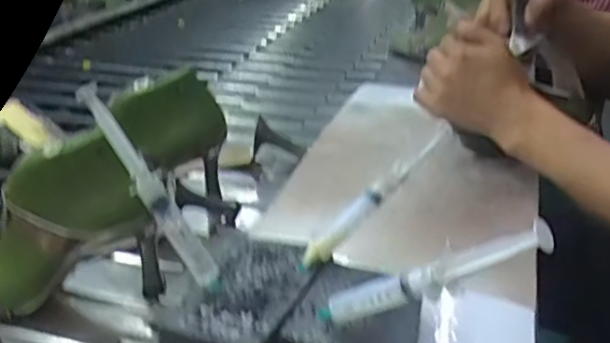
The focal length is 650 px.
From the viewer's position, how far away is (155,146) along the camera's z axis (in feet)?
2.26

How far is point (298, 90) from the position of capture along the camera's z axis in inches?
44.88

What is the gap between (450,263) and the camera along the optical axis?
1.189ft

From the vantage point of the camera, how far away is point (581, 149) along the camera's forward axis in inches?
23.65

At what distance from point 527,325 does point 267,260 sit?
198 millimetres

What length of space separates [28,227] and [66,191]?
0.05 m

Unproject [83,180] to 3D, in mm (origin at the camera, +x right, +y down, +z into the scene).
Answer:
(-177, 7, 525)

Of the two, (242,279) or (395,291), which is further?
(242,279)

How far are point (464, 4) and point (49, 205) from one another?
763mm

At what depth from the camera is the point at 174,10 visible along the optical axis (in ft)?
5.54

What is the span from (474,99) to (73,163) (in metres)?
0.38

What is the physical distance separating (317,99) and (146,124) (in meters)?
0.47

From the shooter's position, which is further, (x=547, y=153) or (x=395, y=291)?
(x=547, y=153)

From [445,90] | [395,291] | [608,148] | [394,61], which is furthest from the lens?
[394,61]

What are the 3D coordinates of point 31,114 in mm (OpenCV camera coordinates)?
(-365, -76, 872)

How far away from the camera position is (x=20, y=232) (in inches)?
21.63

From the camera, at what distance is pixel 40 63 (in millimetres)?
1382

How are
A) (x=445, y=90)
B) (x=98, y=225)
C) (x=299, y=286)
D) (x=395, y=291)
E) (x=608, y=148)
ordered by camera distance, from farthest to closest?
(x=445, y=90), (x=608, y=148), (x=98, y=225), (x=299, y=286), (x=395, y=291)

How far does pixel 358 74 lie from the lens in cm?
124.5

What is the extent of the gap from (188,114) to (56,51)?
0.84 meters

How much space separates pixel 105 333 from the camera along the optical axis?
2.010ft

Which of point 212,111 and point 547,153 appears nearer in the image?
point 547,153

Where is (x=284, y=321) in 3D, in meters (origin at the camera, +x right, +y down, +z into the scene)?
(-0.013, 0.099, 0.433)
